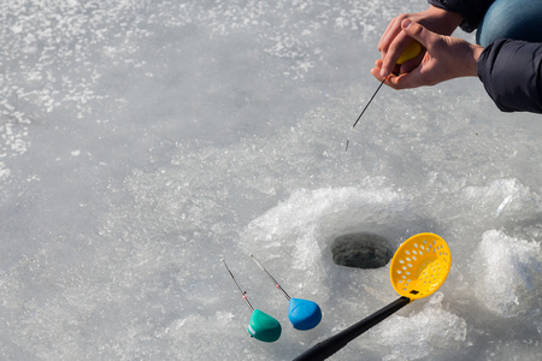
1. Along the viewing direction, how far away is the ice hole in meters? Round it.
about 2.3 meters
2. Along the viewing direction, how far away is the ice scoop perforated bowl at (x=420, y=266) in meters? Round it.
about 2.1 meters
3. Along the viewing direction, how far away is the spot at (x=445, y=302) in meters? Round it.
about 2.1 meters
